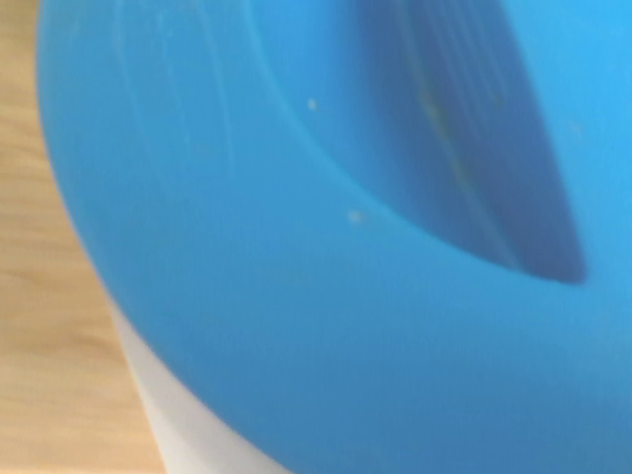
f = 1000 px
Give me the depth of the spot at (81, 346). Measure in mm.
500 millimeters

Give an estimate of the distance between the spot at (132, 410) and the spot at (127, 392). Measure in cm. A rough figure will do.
1 centimeter

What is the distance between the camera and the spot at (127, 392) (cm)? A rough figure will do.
49 centimeters

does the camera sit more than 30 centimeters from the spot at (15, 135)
Yes

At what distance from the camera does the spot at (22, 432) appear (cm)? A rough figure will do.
48 centimeters

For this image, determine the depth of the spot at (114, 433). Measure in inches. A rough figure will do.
19 inches

